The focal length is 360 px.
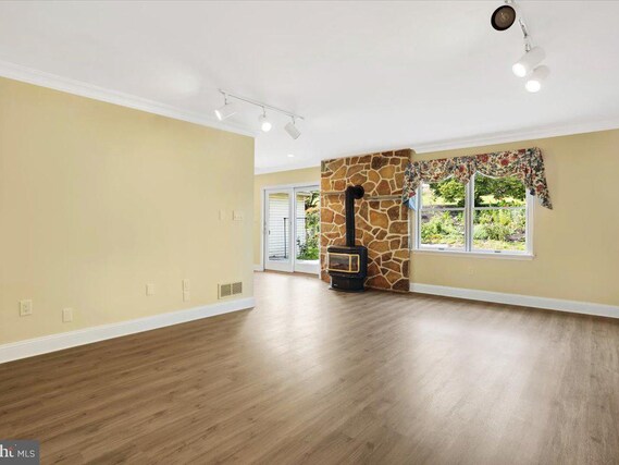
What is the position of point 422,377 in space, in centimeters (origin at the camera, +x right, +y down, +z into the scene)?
(88, 112, 281)

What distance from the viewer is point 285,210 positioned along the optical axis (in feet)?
28.7

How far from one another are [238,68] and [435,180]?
3.96 m

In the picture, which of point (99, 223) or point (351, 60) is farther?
point (99, 223)

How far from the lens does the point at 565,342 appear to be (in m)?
3.64

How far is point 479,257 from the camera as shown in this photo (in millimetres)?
5621

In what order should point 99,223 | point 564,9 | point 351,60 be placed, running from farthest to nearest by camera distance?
1. point 99,223
2. point 351,60
3. point 564,9

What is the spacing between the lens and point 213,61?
2.96m

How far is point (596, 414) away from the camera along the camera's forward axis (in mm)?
2269

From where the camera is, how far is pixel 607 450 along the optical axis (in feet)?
6.28

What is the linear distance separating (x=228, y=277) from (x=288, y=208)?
4029 millimetres

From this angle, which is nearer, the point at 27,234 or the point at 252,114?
the point at 27,234

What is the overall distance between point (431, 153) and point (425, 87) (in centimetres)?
277

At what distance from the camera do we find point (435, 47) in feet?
8.79

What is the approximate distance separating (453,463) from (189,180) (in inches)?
151

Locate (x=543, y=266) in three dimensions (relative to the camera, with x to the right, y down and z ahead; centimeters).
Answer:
(327, 47, 506)

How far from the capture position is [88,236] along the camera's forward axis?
3.57 meters

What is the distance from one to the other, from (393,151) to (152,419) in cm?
551

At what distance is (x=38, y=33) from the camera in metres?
2.57

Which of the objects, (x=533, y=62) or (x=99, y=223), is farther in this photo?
(x=99, y=223)

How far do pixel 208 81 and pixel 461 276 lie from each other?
4636mm

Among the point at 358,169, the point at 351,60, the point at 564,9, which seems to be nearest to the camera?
the point at 564,9

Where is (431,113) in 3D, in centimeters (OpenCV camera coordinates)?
(144, -140, 431)
